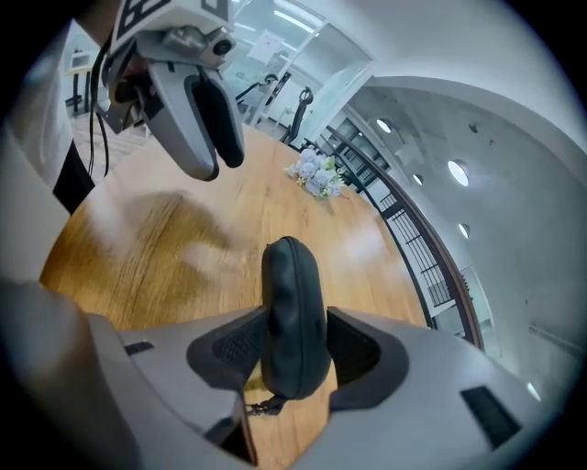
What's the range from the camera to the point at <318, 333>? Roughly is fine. About 0.11 metres.
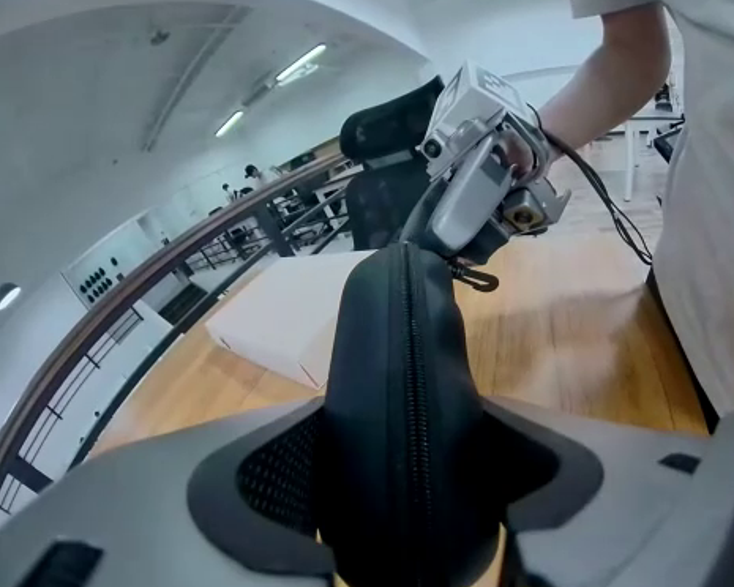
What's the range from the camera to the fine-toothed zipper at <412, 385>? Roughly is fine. About 0.09 metres.
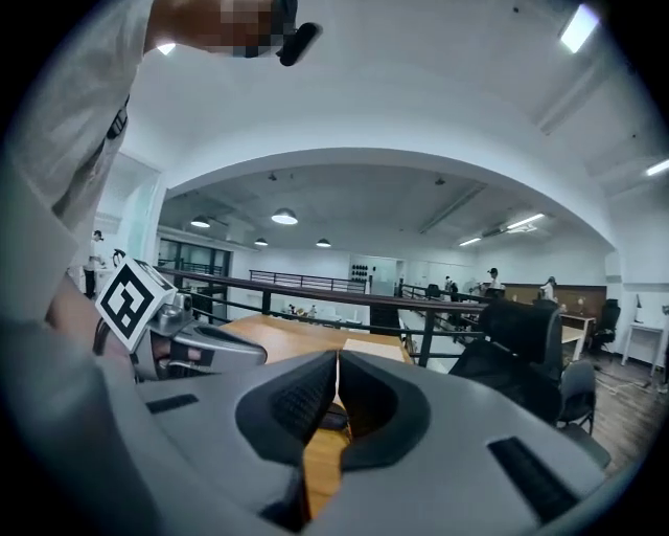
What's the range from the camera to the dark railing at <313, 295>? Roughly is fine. About 1.11 metres.
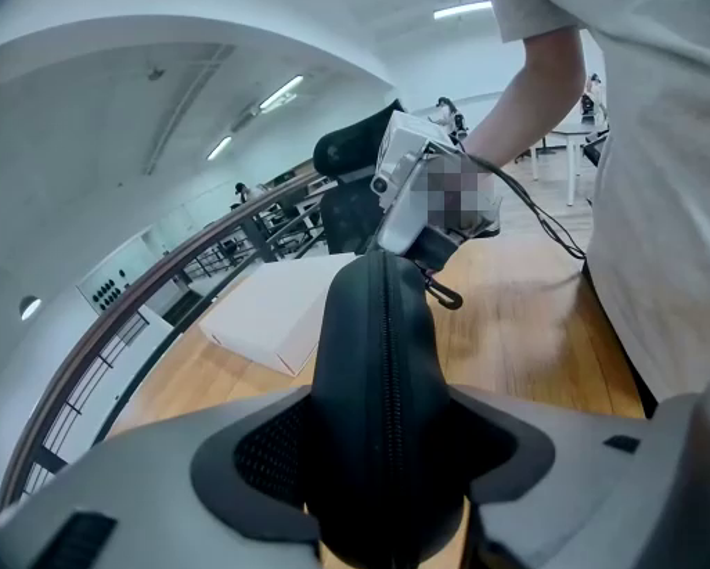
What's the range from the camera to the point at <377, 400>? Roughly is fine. About 0.08 metres.
